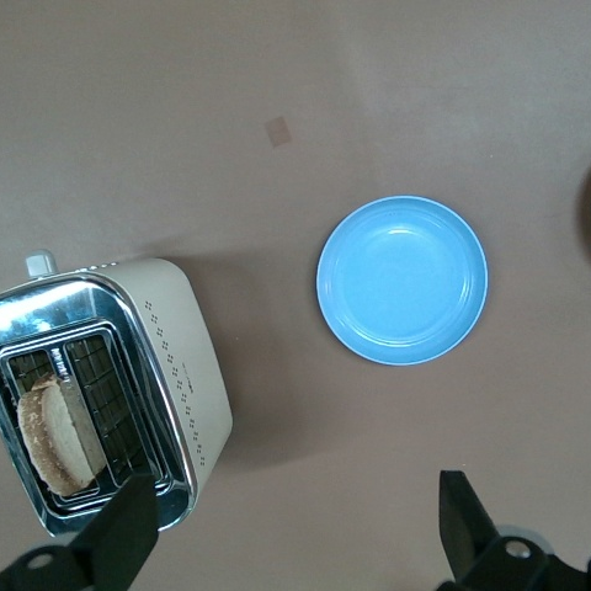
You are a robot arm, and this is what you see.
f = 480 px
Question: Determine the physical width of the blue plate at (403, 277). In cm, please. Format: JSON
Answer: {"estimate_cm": 19.8}

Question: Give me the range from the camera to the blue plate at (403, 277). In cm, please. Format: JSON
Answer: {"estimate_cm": 56.7}

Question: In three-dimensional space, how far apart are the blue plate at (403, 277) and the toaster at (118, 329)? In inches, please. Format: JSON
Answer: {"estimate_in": 12.4}

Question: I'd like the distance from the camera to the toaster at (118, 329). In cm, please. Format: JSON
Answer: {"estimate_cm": 40.3}

